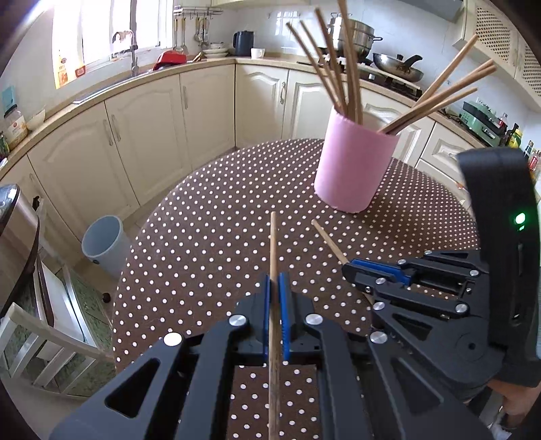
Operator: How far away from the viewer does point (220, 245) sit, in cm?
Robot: I'd estimate 20.4 centimeters.
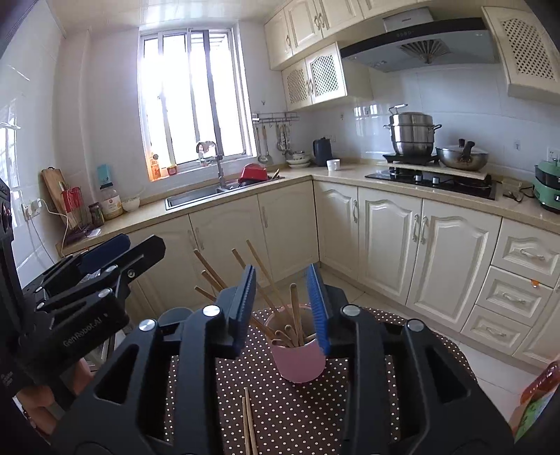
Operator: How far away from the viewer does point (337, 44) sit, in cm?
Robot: I'd estimate 119.0 centimeters.
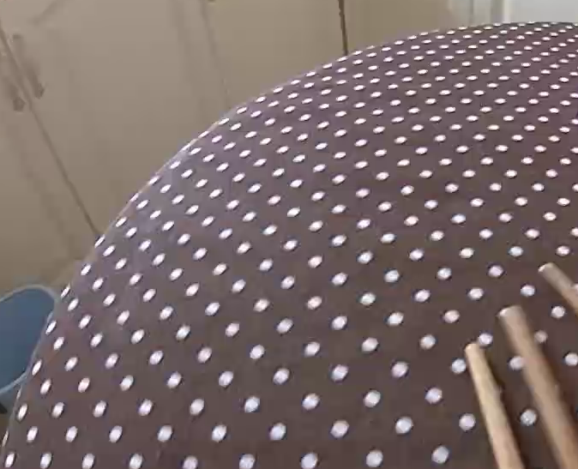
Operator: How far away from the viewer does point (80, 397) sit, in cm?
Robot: I'd estimate 15.9 centimeters.
